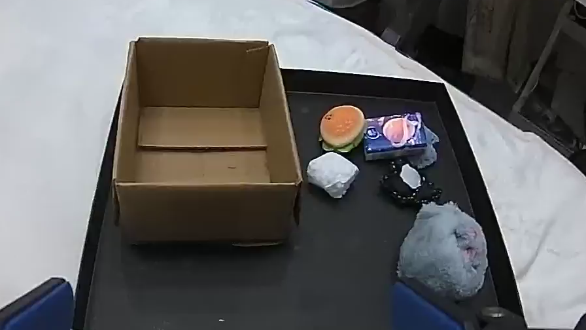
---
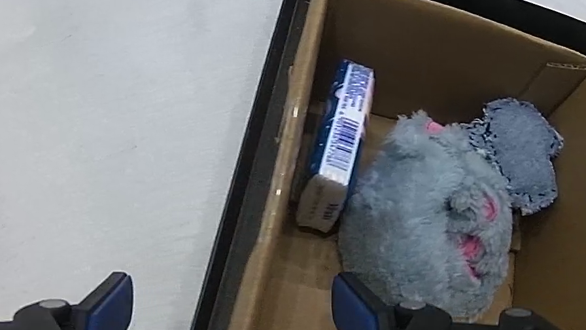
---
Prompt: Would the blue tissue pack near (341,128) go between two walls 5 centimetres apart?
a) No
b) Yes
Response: b

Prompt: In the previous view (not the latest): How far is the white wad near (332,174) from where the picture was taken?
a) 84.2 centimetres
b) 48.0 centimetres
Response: b

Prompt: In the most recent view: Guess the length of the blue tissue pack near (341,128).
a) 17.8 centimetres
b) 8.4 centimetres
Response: b

